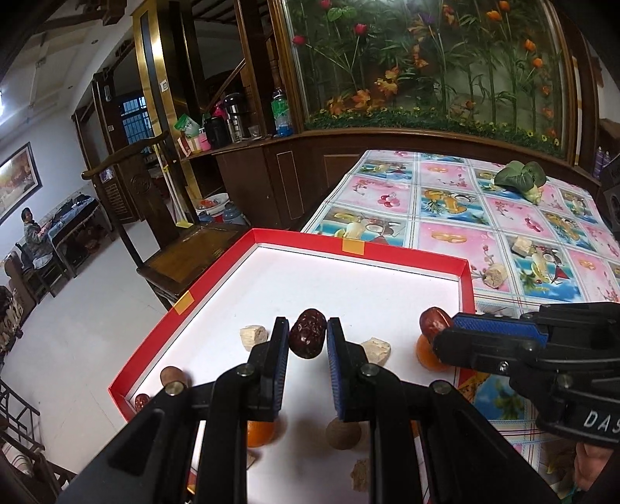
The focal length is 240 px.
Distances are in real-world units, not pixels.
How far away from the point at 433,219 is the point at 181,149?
6.375 feet

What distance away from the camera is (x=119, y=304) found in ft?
4.78

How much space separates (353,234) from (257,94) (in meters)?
1.45

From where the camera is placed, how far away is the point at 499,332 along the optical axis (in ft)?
0.29

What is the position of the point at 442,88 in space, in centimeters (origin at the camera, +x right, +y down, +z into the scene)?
(74.5, -96.4, 90.2)

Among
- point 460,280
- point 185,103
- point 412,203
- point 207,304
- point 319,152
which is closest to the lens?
point 460,280

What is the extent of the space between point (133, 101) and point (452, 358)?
5.71 meters

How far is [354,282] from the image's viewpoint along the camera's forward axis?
0.798 ft

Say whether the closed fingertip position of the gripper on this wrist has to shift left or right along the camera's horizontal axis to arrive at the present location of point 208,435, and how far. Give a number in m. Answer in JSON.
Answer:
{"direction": "left", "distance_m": 0.027}

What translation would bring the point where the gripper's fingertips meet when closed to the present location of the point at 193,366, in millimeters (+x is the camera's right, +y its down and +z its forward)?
(-103, 60, 55)

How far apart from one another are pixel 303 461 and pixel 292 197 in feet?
5.19

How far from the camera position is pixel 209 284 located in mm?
252

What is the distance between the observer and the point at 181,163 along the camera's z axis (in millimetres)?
1734

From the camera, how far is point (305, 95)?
48.55 inches

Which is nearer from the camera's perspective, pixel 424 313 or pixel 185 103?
pixel 424 313

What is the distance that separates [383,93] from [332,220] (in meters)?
1.18

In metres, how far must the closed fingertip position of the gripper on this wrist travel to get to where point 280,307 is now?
0.10

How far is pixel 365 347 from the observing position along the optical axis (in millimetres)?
167

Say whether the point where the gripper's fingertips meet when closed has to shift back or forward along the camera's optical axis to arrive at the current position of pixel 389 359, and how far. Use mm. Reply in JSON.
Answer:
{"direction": "forward", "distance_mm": 38}

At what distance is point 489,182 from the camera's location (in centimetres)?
42.8

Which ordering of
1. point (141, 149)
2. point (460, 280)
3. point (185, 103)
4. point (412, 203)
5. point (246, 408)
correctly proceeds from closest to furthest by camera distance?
point (246, 408) < point (460, 280) < point (412, 203) < point (141, 149) < point (185, 103)

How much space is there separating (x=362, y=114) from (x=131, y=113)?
15.192 ft

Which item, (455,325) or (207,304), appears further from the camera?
(207,304)

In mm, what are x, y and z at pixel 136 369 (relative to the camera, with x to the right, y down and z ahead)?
(-164, 103, 169)

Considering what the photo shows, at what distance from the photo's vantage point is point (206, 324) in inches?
8.84

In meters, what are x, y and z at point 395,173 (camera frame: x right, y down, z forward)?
(0.203, -0.206, 0.503)

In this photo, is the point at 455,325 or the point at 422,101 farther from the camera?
the point at 422,101
